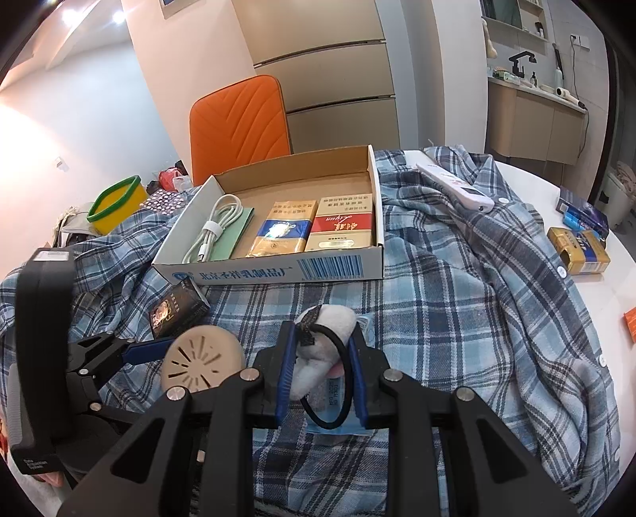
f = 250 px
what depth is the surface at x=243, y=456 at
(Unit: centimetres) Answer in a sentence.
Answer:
It's roughly 4.5 centimeters from the lens.
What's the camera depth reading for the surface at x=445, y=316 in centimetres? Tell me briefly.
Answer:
16.4 centimeters or so.
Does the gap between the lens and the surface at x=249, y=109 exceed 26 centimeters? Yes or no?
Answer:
yes
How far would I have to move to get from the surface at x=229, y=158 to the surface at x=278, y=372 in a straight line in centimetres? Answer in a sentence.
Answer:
My estimate is 66.0 centimeters.
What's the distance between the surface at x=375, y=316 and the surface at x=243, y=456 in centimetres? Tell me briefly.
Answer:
~14.7 centimeters
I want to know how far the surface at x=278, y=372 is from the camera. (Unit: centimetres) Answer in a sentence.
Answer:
I'd say 8.1 centimeters.
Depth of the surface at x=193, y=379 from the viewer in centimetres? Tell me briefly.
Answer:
15.5 centimeters from the camera.
